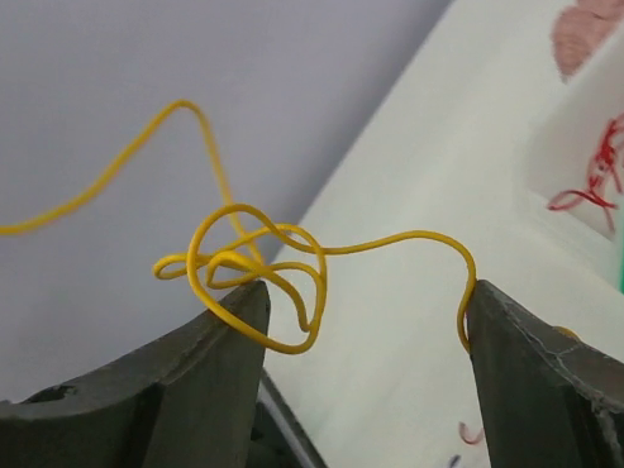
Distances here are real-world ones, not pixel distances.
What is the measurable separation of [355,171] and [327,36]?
19.7 cm

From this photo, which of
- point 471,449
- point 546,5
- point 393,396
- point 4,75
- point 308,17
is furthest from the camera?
point 308,17

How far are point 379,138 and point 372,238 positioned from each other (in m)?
0.171

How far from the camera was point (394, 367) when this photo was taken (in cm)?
49.2

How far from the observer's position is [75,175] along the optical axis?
0.693m

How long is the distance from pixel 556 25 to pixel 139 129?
49.7cm

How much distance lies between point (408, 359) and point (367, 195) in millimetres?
252

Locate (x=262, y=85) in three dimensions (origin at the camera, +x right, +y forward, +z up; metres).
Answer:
(-0.064, 0.745, 0.200)

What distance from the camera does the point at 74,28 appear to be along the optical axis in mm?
650

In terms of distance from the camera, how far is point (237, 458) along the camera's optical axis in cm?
11.8

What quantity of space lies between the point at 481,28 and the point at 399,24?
0.155m

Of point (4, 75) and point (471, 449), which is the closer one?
point (471, 449)

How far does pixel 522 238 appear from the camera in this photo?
0.452 meters

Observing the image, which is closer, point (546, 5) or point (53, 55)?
point (546, 5)

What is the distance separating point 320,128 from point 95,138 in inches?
11.61

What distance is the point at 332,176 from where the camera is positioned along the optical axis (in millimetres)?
817

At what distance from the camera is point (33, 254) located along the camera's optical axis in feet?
2.301

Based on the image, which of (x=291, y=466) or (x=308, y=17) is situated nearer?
(x=291, y=466)

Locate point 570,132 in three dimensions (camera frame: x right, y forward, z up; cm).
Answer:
(19.8, 39.8, 7.8)

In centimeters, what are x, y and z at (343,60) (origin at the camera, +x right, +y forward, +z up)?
(4.7, 77.6, 24.8)

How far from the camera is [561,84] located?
20.05 inches

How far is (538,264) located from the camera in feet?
1.390

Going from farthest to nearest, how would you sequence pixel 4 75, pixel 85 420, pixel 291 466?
pixel 4 75
pixel 291 466
pixel 85 420
